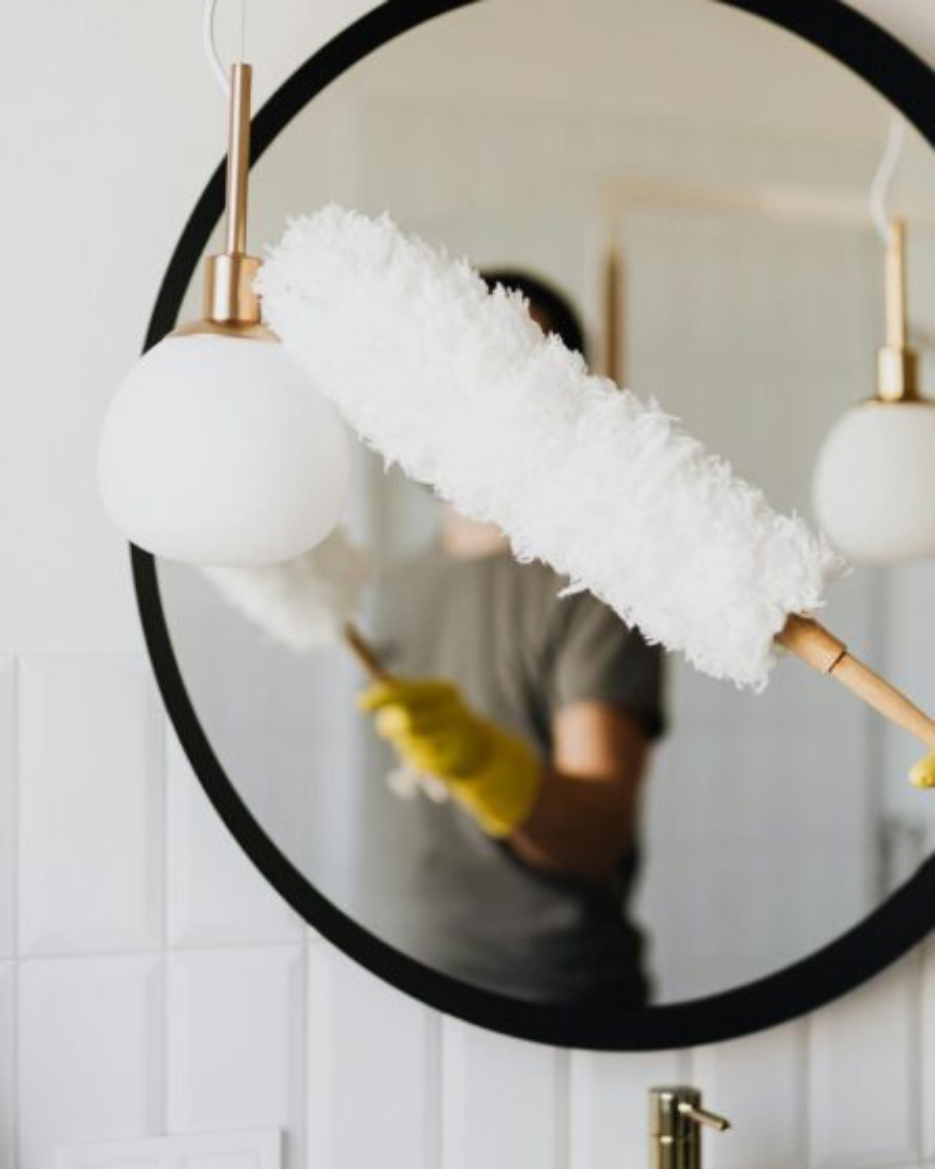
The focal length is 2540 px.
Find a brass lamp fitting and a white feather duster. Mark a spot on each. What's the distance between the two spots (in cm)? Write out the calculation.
Brass lamp fitting: at (234, 257), depth ≈ 150.6 cm
White feather duster: at (541, 441), depth ≈ 145.4 cm
Offset in the image plane ≈ 21.3 cm
Depth offset = 150.6 - 145.4 = 5.2 cm
Distance = sqrt(offset in the image plane^2 + depth offset^2) = sqrt(21.3^2 + 5.2^2) = 21.9 cm
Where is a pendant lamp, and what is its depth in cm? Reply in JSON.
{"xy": [224, 418], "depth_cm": 146.2}
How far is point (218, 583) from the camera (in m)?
1.76
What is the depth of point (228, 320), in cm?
151.4
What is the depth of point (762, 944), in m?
1.89
